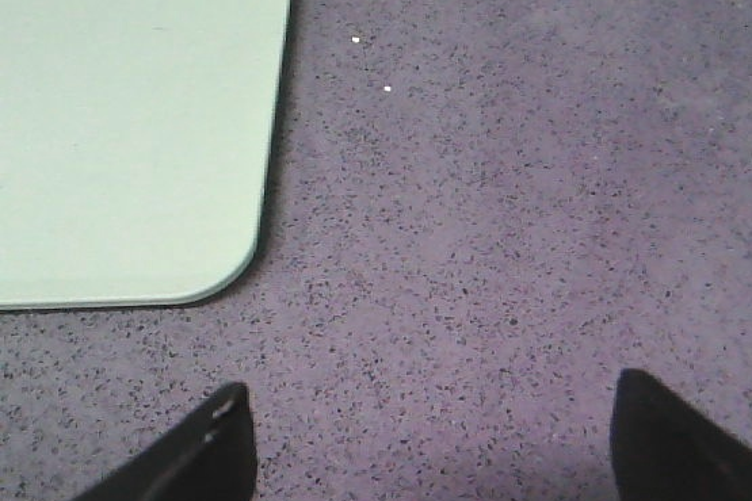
- What's the approach-axis offset to the speckled off-white plate at (x=140, y=60) from the fingertips, in cm? Just the number.
= 31.8
- how far left-right is the speckled off-white plate at (x=140, y=60) relative to the hand
(Unit: cm)
= left 17.9
- For pointing straight at the speckled off-white plate at (x=140, y=60), is the needed shift up or down in the camera frame?
= up
